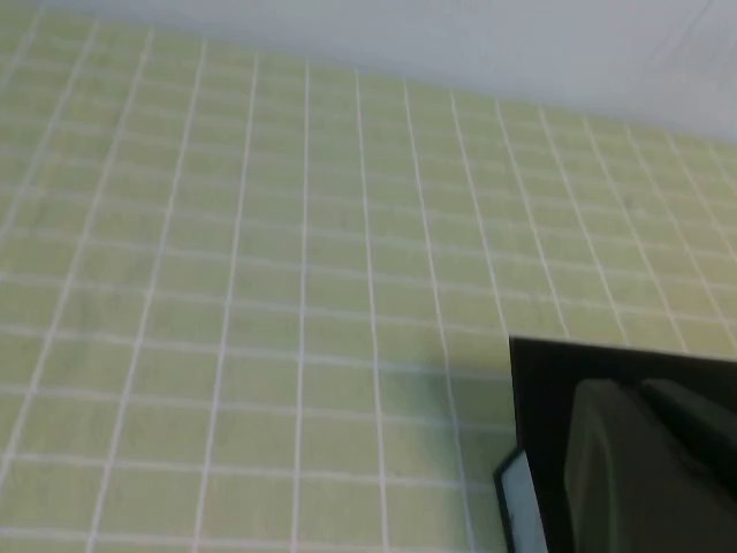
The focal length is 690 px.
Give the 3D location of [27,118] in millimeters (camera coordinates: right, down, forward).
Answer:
(-260, -130, 541)

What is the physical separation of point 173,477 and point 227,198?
23.3cm

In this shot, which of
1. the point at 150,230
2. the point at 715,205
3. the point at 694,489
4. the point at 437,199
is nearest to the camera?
the point at 694,489

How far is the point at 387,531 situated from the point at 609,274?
30.8cm

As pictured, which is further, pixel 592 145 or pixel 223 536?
pixel 592 145

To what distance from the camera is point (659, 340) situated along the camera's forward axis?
53.4cm

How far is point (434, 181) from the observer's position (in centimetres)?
60.7

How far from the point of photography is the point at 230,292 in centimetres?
46.8

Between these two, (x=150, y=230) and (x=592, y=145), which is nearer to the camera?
(x=150, y=230)

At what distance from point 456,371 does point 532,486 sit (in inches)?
4.25

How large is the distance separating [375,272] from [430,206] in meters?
0.10

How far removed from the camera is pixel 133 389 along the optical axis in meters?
0.40

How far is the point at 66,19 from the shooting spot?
0.65 m

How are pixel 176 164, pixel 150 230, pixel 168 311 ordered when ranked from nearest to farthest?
pixel 168 311 → pixel 150 230 → pixel 176 164

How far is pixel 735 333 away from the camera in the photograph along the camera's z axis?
559mm

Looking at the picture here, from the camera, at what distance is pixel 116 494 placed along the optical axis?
14.07 inches

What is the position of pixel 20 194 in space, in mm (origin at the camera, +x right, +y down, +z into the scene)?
(-238, -64, 485)

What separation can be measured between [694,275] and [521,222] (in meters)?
0.16

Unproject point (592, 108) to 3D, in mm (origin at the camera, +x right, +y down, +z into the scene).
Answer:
(241, -188, 741)

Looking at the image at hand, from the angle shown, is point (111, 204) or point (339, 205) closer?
point (111, 204)

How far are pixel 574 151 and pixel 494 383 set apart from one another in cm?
32.7

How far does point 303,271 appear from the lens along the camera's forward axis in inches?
19.56

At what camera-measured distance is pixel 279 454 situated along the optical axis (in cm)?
39.3
